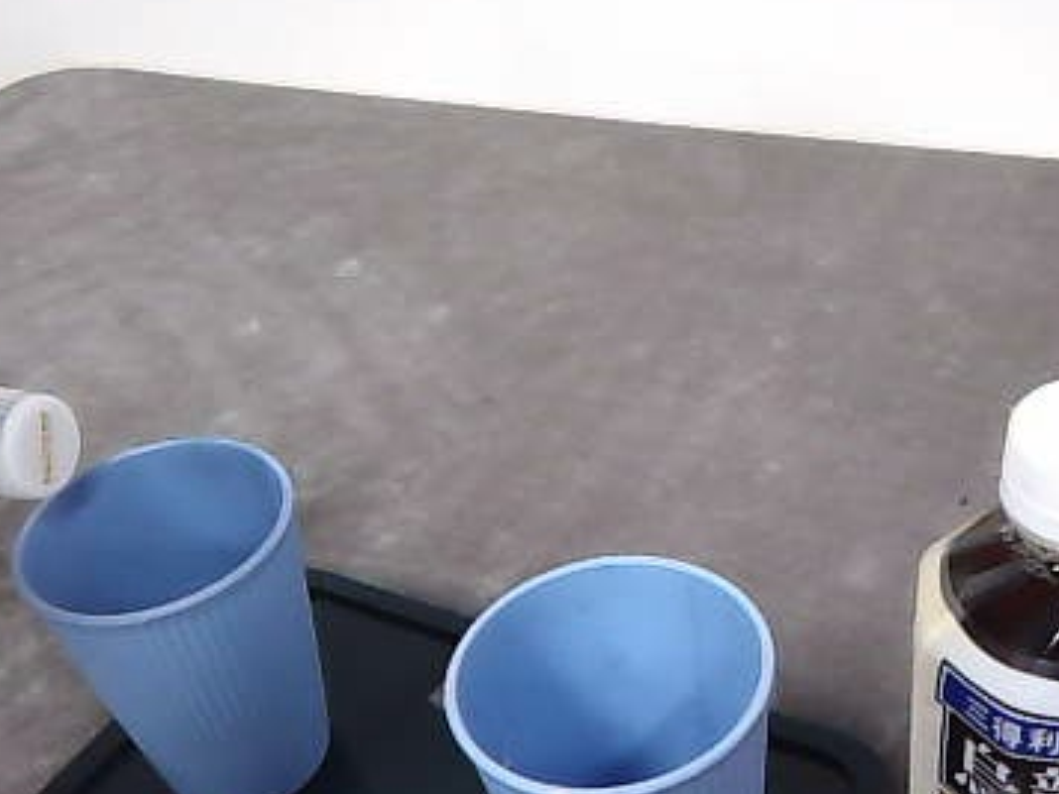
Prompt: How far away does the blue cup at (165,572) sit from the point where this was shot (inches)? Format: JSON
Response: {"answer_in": 17.4}

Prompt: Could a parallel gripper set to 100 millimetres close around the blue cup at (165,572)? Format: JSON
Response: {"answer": true}

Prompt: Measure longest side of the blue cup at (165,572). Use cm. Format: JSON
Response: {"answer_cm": 11.8}

